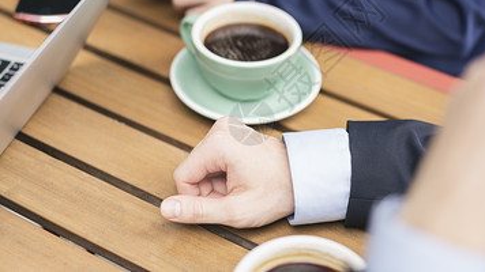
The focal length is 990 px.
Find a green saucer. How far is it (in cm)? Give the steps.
Pixel: (248, 112)
Edge pixels: (175, 91), (319, 90)
Size in pixels = √((319 - 175)² + (91 - 90)²) = 144 px
True size ≈ 15.3 cm
Depth = focal length · true size / size in pixels = 990 · 15.3 / 144 = 105.2 cm
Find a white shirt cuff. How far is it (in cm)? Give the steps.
Pixel: (319, 174)
Edge pixels: (318, 131), (319, 222)
Size in pixels = √((319 - 318)² + (222 - 131)²) = 91 px
True size ≈ 8.6 cm
Depth = focal length · true size / size in pixels = 990 · 8.6 / 91 = 93.6 cm
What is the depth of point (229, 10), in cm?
107.7
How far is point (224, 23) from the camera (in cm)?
107.8
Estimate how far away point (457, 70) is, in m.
1.29
